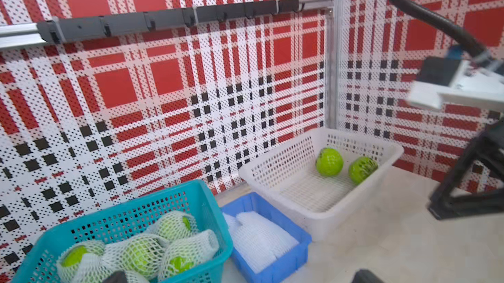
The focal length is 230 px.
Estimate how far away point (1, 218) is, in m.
0.462
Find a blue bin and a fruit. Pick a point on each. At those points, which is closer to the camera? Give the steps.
Blue bin: pixel (262, 281), depth ≈ 38.3 cm
Fruit: pixel (330, 160), depth ≈ 63.7 cm
Compare the depths: 38.3 < 63.7
Closer to the camera: blue bin
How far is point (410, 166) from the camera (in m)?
0.711
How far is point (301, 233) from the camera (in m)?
0.441
